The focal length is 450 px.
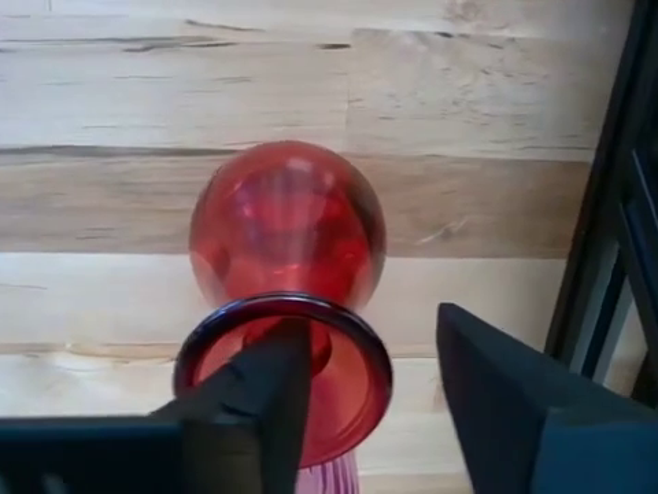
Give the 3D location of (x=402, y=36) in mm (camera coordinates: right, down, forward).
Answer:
(26, -75, 158)

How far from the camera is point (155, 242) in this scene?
0.184 metres

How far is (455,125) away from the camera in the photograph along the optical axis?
0.564 feet

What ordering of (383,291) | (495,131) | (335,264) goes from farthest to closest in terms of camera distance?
1. (383,291)
2. (495,131)
3. (335,264)

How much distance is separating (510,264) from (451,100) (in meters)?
0.078

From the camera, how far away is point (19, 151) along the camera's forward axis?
6.55 inches

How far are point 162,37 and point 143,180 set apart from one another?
0.052 m

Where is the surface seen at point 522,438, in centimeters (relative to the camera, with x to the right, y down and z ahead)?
(2.9, 2.9, 6.7)

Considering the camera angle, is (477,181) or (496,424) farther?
(477,181)

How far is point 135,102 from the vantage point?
0.162 m

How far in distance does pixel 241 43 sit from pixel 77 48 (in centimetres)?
5.7

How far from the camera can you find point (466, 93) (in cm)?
16.7

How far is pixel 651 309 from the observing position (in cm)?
15.0

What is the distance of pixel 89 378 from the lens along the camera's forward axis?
0.209 meters

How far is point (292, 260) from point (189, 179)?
0.089 m

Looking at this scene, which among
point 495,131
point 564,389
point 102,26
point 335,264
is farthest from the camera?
point 495,131

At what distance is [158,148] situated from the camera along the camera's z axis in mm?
169

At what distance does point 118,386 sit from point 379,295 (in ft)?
0.429

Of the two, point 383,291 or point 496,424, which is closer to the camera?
point 496,424

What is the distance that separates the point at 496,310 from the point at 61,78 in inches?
7.92

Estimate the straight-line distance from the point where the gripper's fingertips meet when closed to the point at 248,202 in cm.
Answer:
4.5

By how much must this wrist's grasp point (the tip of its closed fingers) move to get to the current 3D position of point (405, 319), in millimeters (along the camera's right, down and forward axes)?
(23, 15, 97)

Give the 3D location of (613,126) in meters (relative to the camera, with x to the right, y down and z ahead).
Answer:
(0.110, -0.046, 0.169)

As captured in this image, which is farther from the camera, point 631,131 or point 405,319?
point 405,319

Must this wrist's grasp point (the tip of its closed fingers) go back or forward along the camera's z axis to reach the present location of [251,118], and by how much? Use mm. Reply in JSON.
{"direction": "forward", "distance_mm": 58}

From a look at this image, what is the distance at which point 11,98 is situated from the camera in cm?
15.9

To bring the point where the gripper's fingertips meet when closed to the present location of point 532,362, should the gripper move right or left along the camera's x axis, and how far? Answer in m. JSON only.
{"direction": "right", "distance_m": 0.022}
